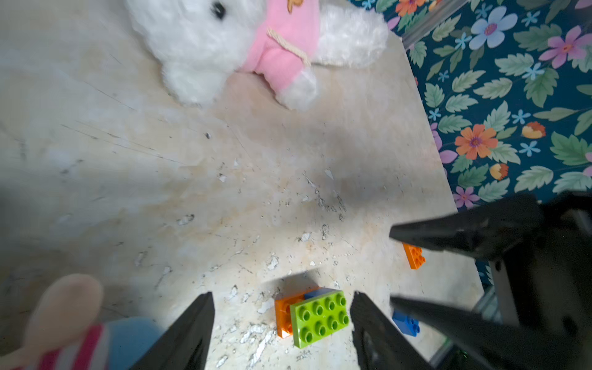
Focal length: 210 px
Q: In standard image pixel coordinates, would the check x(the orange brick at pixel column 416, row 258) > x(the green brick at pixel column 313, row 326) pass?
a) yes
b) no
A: a)
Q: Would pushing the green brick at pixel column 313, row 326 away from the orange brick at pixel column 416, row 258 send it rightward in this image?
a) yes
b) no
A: b)
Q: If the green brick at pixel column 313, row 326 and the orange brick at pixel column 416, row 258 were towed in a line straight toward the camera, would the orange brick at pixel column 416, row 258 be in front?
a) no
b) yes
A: a)
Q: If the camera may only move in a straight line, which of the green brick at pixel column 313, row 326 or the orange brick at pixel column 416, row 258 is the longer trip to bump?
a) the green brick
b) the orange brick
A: b)
